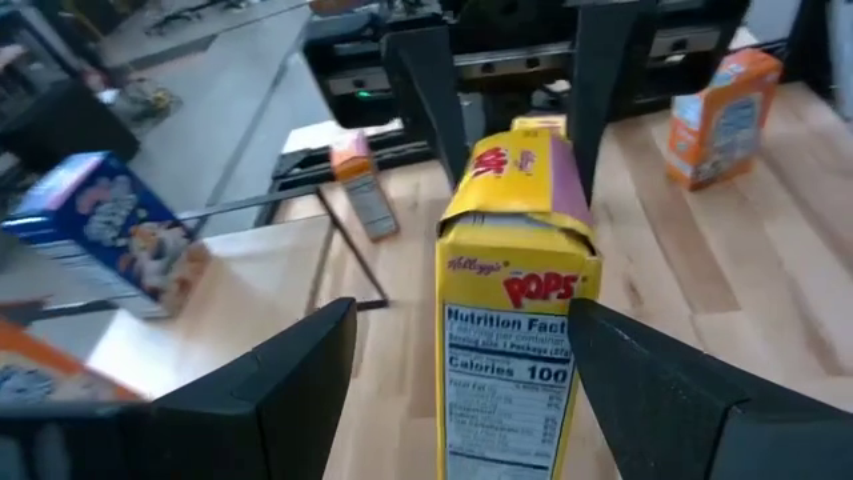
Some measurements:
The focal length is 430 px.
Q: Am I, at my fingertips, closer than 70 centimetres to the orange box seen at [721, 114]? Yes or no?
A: Yes
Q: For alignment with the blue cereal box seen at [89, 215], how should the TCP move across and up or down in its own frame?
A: Left 24.5 centimetres; down 2.7 centimetres
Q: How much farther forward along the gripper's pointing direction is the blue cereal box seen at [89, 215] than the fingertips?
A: 18.7 centimetres
